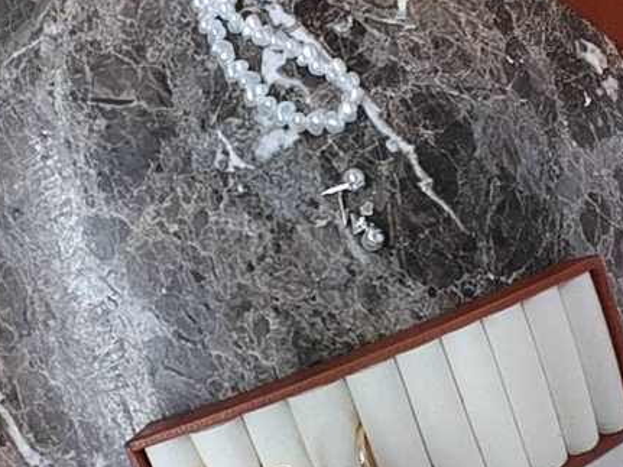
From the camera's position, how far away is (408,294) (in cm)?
15.7

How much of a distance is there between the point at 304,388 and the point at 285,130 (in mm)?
84

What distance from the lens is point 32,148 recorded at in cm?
16.1

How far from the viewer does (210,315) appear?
154 millimetres

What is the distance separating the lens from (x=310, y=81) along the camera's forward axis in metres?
0.167

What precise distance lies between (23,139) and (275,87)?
9.5 centimetres

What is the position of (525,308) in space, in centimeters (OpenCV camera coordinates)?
(6.4, 2.2, 13.8)

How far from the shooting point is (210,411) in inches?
5.32

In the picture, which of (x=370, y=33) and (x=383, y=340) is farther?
(x=370, y=33)

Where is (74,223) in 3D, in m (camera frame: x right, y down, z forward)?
(-0.081, -0.004, 0.157)

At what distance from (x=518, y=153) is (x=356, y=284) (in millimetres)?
75

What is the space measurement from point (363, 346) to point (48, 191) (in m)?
0.121

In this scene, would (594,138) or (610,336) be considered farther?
(594,138)

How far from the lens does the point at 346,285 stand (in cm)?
15.7

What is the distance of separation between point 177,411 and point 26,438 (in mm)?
60

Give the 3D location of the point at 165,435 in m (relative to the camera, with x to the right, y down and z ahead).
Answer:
(-0.041, 0.056, 0.127)

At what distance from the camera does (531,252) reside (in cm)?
16.1

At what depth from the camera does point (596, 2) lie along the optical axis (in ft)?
0.537

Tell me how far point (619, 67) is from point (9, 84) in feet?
0.814

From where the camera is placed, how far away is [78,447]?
14.6cm
